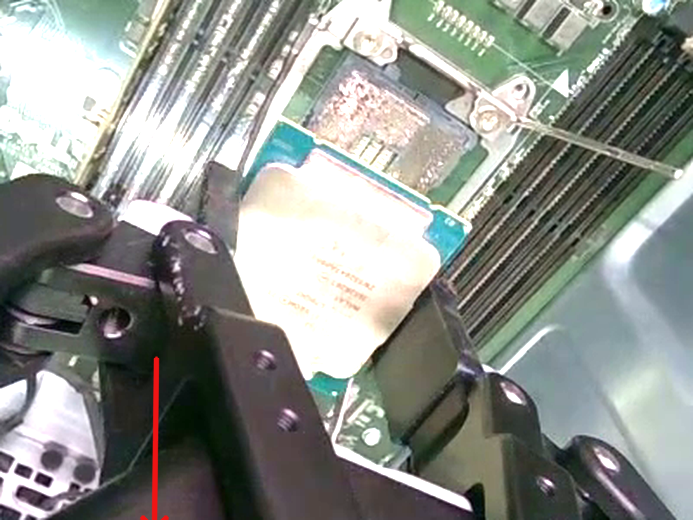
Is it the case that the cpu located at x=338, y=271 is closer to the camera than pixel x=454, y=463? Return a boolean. false
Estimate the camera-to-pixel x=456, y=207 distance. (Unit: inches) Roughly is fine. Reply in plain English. It's 10 inches away.
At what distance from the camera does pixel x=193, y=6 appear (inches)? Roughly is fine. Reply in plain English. Its depth is about 8 inches.
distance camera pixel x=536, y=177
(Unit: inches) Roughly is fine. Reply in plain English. Somewhere near 10 inches.
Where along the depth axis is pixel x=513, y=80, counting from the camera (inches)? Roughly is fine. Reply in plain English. 9 inches.
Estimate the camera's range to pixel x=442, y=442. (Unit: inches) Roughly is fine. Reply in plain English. Its depth is about 5 inches.
